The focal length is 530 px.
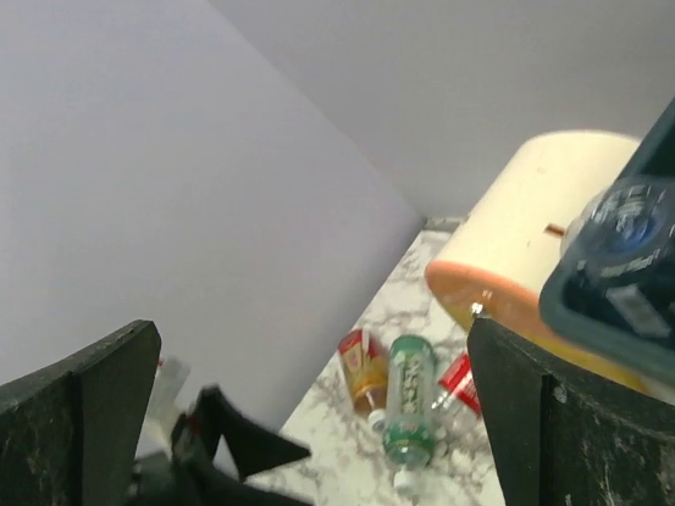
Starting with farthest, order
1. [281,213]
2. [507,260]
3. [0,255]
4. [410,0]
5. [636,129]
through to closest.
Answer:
[281,213] > [0,255] > [410,0] > [636,129] > [507,260]

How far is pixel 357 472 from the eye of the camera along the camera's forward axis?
74.7cm

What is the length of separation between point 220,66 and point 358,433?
25.15 inches

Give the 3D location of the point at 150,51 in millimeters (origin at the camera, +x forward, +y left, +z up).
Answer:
(840, 297, 320)

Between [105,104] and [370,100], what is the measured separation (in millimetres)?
412

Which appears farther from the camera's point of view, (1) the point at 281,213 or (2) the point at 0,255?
(1) the point at 281,213

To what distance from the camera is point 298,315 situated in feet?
3.257

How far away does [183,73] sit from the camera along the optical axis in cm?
86.6

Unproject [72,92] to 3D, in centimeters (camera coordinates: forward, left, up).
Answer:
(79.2, 39.8, 24.2)

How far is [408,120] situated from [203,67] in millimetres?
352

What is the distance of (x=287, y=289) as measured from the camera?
97.8cm

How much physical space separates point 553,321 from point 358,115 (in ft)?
2.384

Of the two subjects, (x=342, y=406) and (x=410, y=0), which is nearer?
(x=410, y=0)

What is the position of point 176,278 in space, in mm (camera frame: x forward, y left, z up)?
(882, 270, -43)

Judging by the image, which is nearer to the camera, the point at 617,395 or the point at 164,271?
the point at 617,395

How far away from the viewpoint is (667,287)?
199 millimetres

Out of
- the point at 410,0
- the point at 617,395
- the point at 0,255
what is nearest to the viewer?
the point at 617,395

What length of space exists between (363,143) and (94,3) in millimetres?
487

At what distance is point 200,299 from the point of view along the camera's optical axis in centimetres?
90.4

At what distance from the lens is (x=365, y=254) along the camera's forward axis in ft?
3.449

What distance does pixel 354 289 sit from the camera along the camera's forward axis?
104.5 cm

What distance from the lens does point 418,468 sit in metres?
0.660

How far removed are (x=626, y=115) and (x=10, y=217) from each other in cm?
81.2
